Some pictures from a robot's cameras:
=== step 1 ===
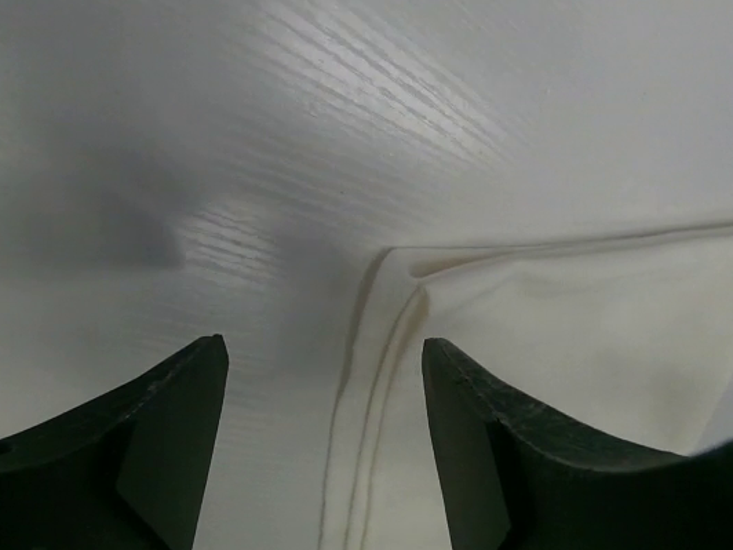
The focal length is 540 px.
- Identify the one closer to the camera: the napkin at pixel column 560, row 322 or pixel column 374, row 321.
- pixel column 374, row 321
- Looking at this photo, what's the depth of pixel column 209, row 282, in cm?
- approximately 17.4 cm
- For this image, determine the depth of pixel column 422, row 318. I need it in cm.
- approximately 22.3 cm
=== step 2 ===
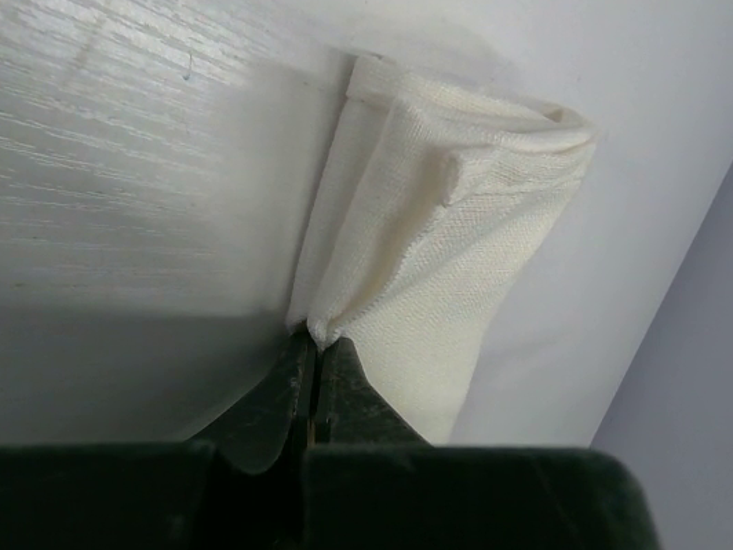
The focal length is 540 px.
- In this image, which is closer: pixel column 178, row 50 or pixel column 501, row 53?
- pixel column 178, row 50
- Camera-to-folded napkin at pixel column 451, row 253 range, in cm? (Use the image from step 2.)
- approximately 16.4 cm
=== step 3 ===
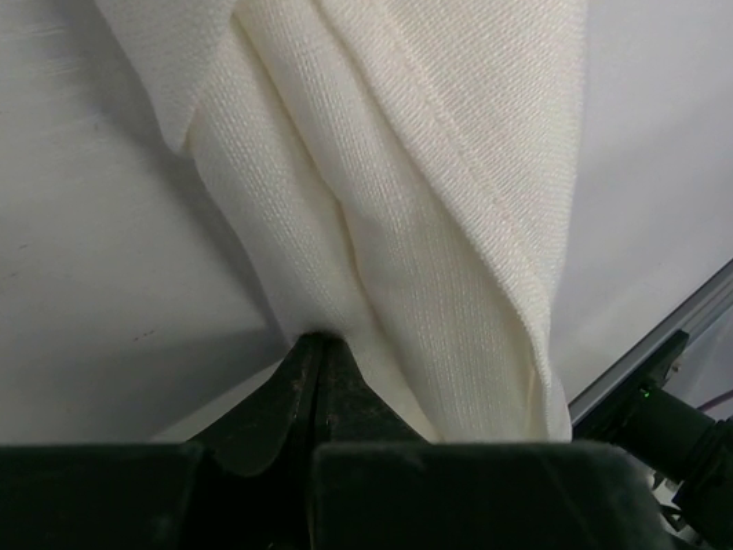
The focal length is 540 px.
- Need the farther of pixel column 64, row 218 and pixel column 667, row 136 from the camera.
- pixel column 667, row 136
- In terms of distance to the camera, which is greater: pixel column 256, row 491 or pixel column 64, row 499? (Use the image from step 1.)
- pixel column 256, row 491
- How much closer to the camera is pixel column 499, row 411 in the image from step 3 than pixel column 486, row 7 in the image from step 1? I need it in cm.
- 3.4 cm
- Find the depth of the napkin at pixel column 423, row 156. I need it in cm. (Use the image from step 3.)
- approximately 10.2 cm
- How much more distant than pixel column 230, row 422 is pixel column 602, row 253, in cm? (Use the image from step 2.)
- approximately 26.4 cm
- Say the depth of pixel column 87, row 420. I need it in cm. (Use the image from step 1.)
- approximately 8.5 cm
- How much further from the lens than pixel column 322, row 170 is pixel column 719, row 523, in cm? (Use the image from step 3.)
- approximately 29.1 cm
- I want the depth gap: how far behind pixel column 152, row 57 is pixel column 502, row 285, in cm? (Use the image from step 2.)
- approximately 10.6 cm
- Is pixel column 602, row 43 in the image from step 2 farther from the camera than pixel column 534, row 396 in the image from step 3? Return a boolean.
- true
